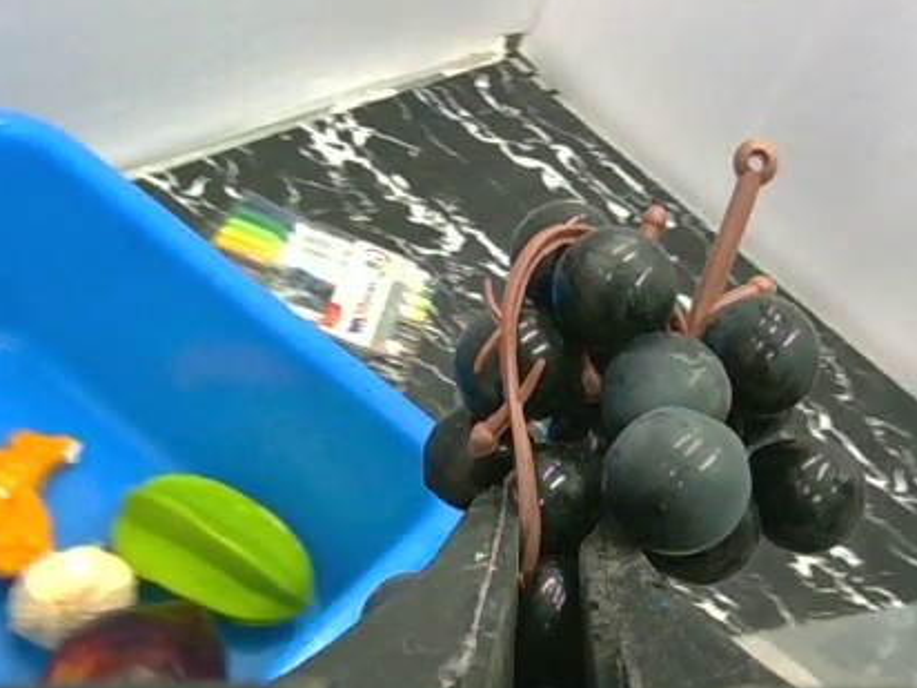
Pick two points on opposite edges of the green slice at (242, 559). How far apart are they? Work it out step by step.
Real size ≈ 9.7 cm
Endpoints: (123, 503), (312, 592)
Size in the image = √((312 - 123)² + (592 - 503)²) = 209 px
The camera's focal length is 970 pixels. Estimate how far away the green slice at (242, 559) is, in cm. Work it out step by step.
Distance from the camera = focal length × real size / size in the image = 970 × 9.7 / 209 = 45.0 cm
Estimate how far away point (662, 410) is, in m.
0.12
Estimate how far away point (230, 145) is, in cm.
68.2
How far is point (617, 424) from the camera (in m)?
0.13
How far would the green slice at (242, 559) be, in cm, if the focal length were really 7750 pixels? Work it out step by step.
Distance from the camera = focal length × real size / size in the image = 7750 × 9.7 / 209 = 359.7 cm
